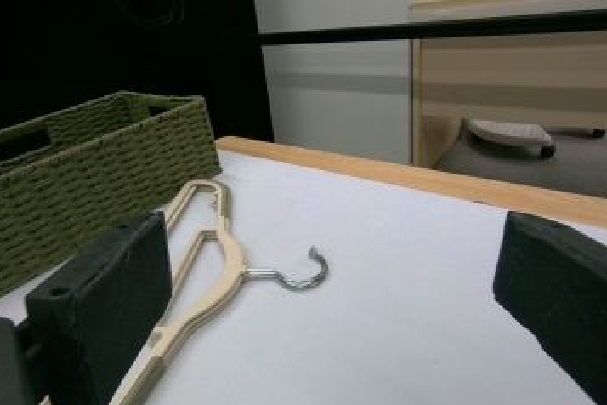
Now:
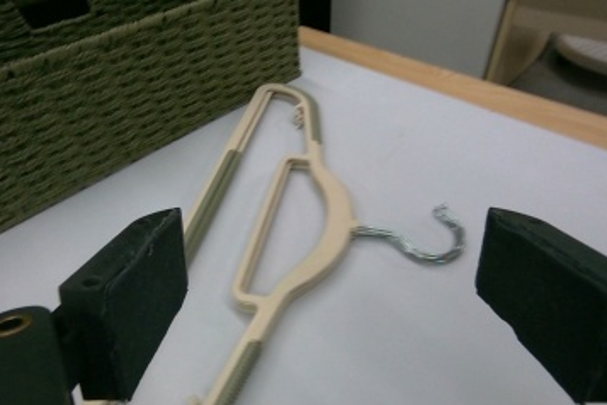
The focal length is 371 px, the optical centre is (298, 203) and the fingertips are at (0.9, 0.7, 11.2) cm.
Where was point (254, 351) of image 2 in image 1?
[155, 366]
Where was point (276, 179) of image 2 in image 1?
[189, 247]
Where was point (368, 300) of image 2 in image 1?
[251, 321]
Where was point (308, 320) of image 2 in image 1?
[206, 342]
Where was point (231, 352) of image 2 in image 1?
[139, 371]
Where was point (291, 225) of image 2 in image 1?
[198, 278]
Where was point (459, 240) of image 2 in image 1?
[324, 270]
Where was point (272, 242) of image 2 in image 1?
[182, 291]
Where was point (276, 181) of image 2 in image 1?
[189, 248]
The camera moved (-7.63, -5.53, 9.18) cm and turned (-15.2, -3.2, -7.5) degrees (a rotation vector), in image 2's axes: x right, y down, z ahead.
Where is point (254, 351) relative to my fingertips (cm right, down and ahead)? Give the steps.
In image 1: (155, 366)
Lens distortion: small
Corrected for the turn = (155, 366) rotated by (15.2, 3.2, 7.5) degrees = (175, 240)
Disparity in y = 240 - 351 = -111 px
Pixels from centre = 240 - 203 = 37 px
Depth = (focal length * move down - pixels from centre * move ahead) / disparity = (371 * (-5.53) - 37 * 9.18) / (-111) = (-2051.63 - 339.66) / (-111) = -2391.29 / (-111) = 21.5 cm
Right of the camera = (x - centre x) * depth / focal length = (254 - 298) * 21.5 / 371 = -2.5 cm
Down from the camera = (y - centre y) * depth / focal length = (351 - 203) * 21.5 / 371 = 8.6 cm
From the fingertips = (right, down, depth) - fingertips = (-2.5, 8.6, 21.5) - (0.9, 0.7, 11.2) = (-3.4, 7.9, 10.3) cm
Between the fingers? no
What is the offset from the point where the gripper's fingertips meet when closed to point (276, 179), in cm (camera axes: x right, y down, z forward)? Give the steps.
In image 1: (189, 247)
Lens distortion: small
Corrected for the turn = (189, 247) rotated by (15.2, 3.2, 7.5) degrees = (212, 135)
Disparity in x = 212 - 276 = -64 px
Pixels from centre = 212 - 298 = -86 px
Depth = (focal length * move right - pixels from centre * move ahead) / disparity = (371 * (-7.63) - (-86) * 9.18) / (-64) = (-2830.73 - (-789.48)) / (-64) = -2041.25 / (-64) = 31.9 cm
Right of the camera = (x - centre x) * depth / focal length = (276 - 298) * 31.9 / 371 = -1.9 cm
Down from the camera = (y - centre y) * depth / focal length = (179 - 203) * 31.9 / 371 = -2.1 cm
From the fingertips = (right, down, depth) - fingertips = (-1.9, -2.1, 31.9) - (0.9, 0.7, 11.2) = (-2.8, -2.8, 20.7) cm
Between the fingers? no
